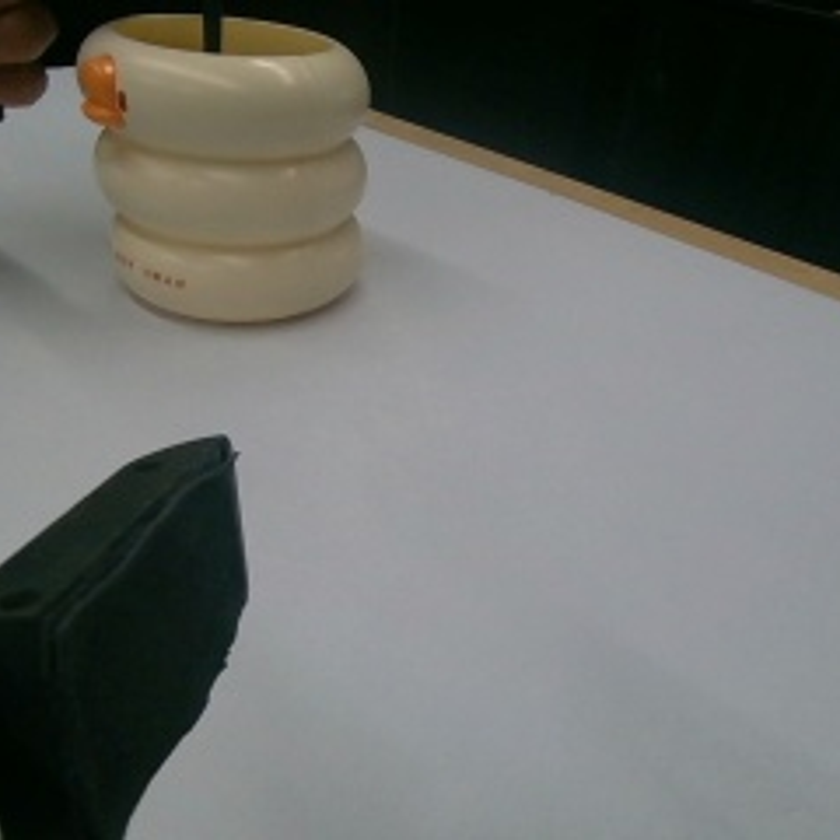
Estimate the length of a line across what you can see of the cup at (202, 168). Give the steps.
Physical span ≈ 9.7 cm
Endpoints: (95, 164), (364, 176)
Apparent span = √((364 − 95)² + (176 − 164)²) = 269 px
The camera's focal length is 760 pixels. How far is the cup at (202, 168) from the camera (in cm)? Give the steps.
Depth = focal length × physical span ÷ apparent span = 760 × 9.7 ÷ 269 = 27.4 cm
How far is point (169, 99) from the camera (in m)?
0.250
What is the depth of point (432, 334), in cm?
32.2
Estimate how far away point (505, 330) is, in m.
0.334
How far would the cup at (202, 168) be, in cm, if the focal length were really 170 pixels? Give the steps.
Depth = focal length × physical span ÷ apparent span = 170 × 9.7 ÷ 269 = 6.1 cm
